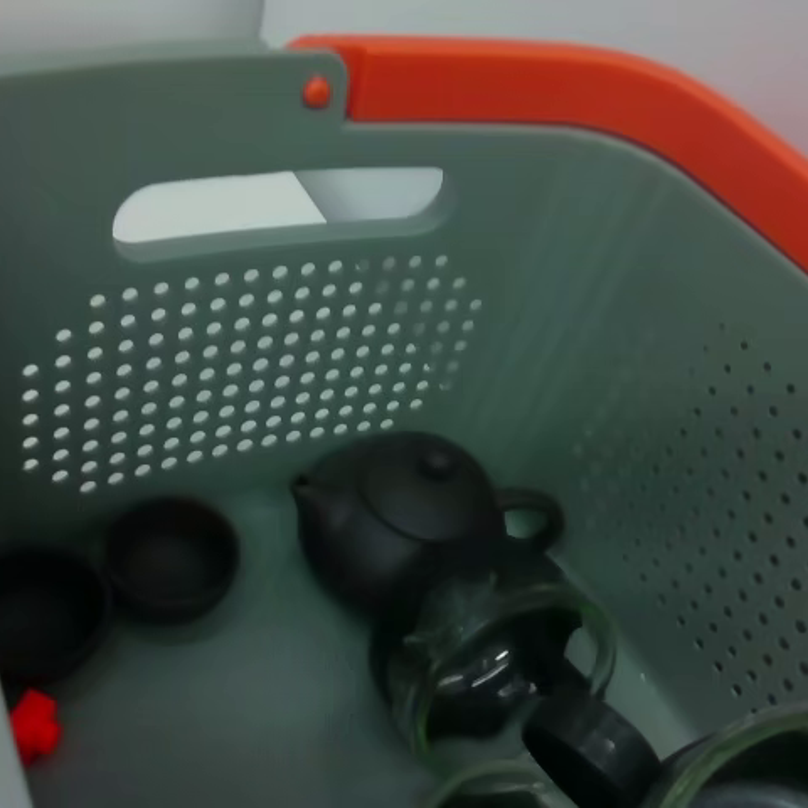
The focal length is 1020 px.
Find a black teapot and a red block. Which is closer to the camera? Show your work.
Black teapot: pixel (398, 515), depth ≈ 36.5 cm
Red block: pixel (32, 724), depth ≈ 31.9 cm
Comparison: 31.9 < 36.5
Closer: red block
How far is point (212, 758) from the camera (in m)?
0.336
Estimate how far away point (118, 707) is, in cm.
34.0
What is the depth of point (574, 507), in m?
0.413
